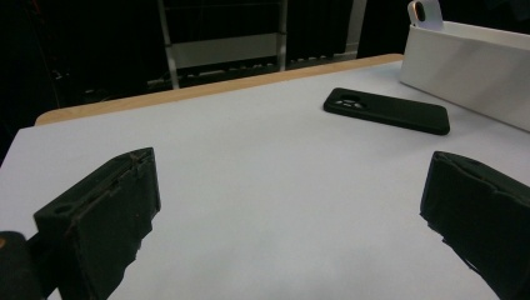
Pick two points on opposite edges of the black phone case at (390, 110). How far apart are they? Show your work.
True span: about 16.0 cm
Opposite edges: (328, 98), (448, 122)
Apparent span = sqrt((448 - 328)^2 + (122 - 98)^2) = 122 px
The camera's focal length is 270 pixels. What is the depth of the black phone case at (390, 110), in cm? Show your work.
Depth = focal length * true span / apparent span = 270 * 16.0 / 122 = 35.4 cm
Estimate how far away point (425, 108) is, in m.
0.386
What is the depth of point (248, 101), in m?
0.419
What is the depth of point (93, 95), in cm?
184.7
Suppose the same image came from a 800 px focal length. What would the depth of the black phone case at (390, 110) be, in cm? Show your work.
Depth = focal length * true span / apparent span = 800 * 16.0 / 122 = 104.9 cm
